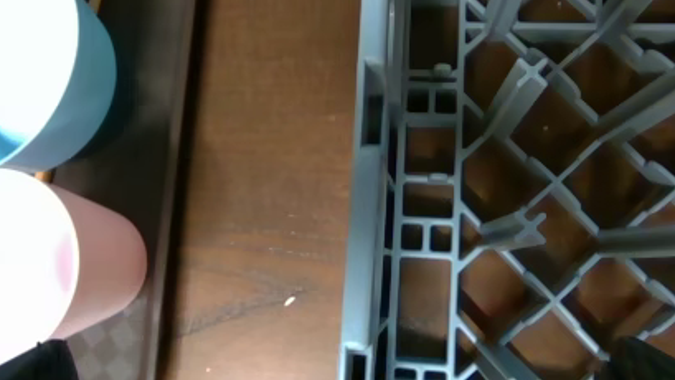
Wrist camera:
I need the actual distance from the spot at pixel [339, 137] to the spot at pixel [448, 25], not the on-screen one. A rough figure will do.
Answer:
I get 8 centimetres.
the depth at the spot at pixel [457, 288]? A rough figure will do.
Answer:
Looks like 26 centimetres.
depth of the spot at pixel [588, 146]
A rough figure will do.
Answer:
Maybe 25 centimetres.
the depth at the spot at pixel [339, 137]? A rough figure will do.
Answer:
The camera is 28 centimetres from the spot at pixel [339, 137].
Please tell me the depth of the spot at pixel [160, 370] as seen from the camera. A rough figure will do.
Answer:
Close to 28 centimetres.
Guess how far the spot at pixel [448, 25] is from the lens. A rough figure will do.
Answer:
It's about 28 centimetres away.
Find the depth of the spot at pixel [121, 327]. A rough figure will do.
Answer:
Around 28 centimetres.
